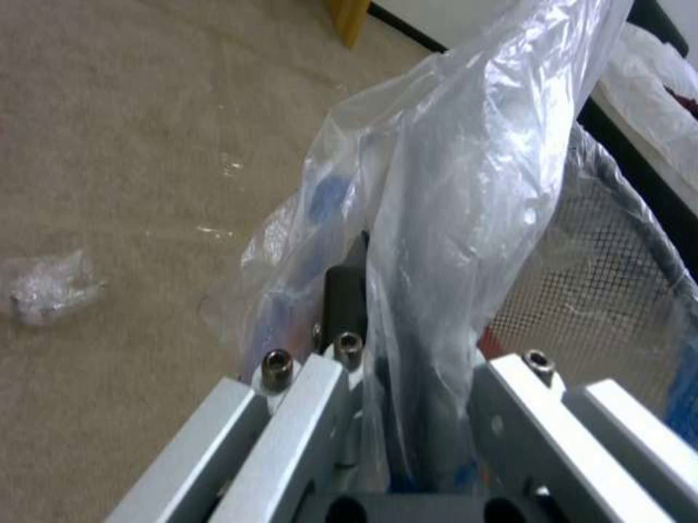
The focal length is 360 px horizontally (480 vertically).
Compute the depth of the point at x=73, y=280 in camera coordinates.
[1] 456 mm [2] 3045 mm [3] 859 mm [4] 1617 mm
[1]
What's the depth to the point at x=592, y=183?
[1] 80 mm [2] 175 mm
[2]
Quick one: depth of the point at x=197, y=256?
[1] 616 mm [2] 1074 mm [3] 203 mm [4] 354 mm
[1]
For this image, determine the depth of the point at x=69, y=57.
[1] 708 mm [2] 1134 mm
[1]
